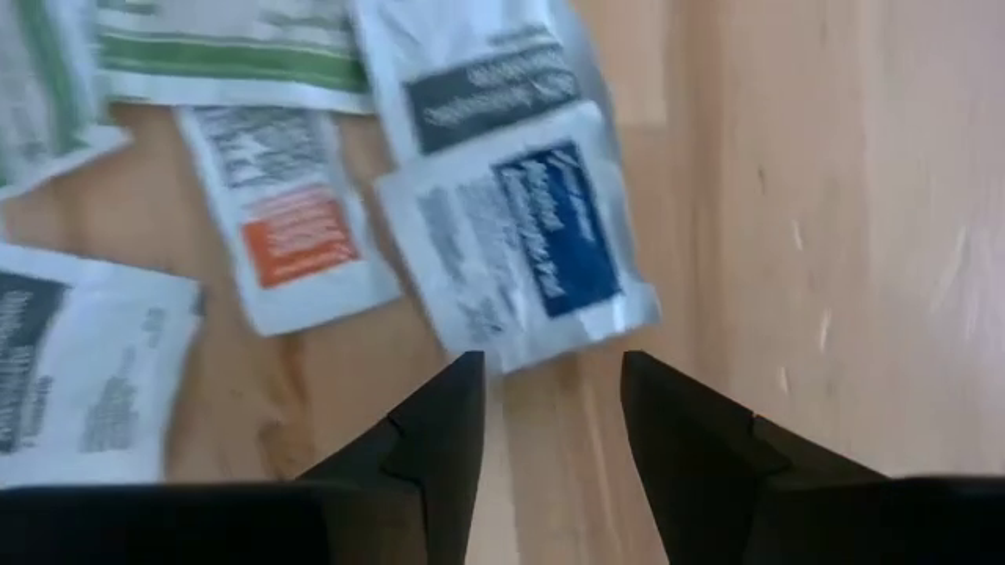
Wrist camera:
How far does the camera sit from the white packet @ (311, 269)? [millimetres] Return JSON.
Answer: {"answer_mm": 113}
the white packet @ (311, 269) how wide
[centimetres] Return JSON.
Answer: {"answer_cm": 3.0}
